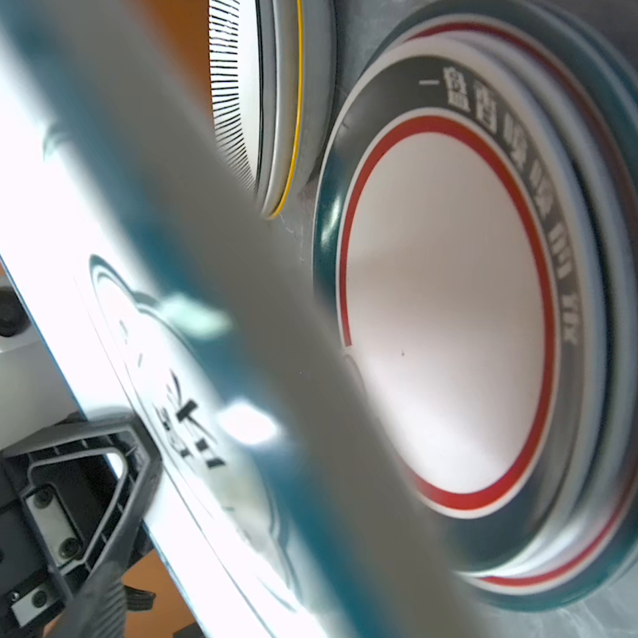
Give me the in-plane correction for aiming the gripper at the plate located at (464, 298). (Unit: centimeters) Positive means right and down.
[+7.0, -3.1]
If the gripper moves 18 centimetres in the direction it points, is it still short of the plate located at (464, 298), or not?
no
